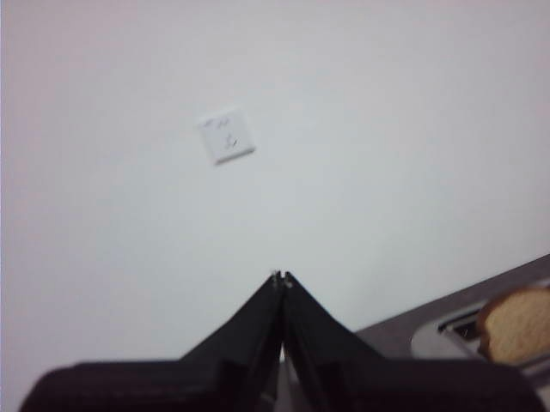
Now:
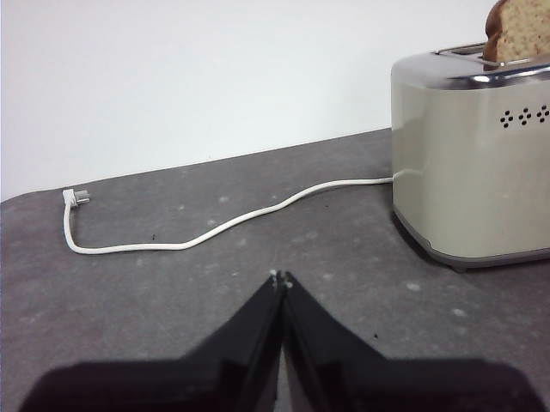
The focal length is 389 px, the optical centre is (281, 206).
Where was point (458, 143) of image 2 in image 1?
out of view
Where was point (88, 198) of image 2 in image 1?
out of view
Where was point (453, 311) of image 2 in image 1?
out of view
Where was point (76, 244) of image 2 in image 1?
out of view
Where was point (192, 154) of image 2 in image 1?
hidden
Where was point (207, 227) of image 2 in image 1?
out of view
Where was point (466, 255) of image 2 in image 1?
out of view
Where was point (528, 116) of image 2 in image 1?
out of view
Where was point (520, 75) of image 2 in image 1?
hidden
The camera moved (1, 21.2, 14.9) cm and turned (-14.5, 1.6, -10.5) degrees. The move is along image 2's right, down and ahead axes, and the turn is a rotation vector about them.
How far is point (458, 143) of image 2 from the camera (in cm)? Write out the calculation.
In image 1: out of view, so can't triangulate
Depth ≈ 30.3 cm
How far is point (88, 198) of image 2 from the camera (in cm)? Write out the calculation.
In image 1: out of view, so can't triangulate
Depth ≈ 67.0 cm
